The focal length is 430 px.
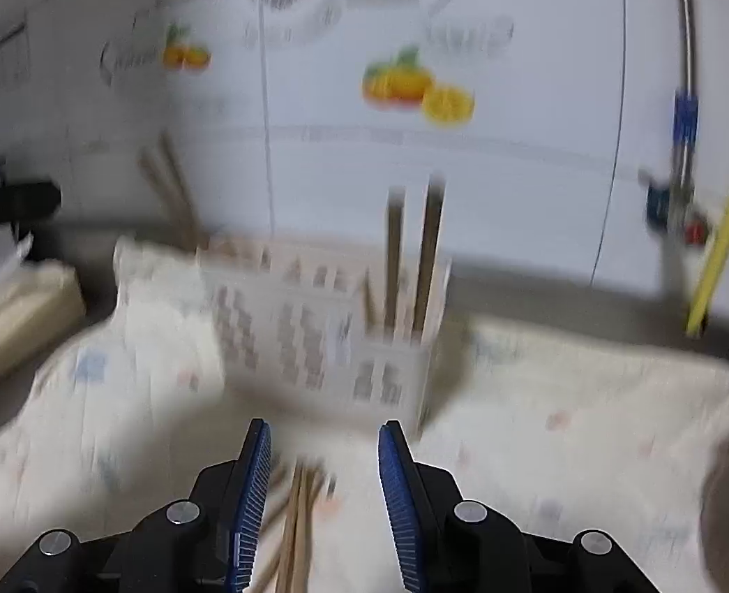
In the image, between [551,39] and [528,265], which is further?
[528,265]

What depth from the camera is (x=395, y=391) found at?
11.88 inches

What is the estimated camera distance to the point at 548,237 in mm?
352

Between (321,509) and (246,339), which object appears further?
(246,339)

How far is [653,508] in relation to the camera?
25.4 cm

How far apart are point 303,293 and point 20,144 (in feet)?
1.856

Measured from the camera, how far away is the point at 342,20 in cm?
31.2

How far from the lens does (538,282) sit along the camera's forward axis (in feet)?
1.157

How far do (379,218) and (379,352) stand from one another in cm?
15.1

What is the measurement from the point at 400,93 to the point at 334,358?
223mm

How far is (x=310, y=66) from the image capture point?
0.339 m

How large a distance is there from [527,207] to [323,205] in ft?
0.612

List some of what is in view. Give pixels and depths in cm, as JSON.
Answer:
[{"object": "white perforated utensil holder", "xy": [322, 339], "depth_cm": 29.5}]

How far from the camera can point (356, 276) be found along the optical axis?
0.330 m

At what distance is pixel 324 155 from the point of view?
1.237ft

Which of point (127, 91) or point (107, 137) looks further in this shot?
point (107, 137)

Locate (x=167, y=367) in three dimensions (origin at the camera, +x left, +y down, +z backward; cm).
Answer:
(19.6, 7.0, -39.1)

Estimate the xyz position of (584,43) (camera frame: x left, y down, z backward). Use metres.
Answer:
(-0.179, -0.201, -0.266)
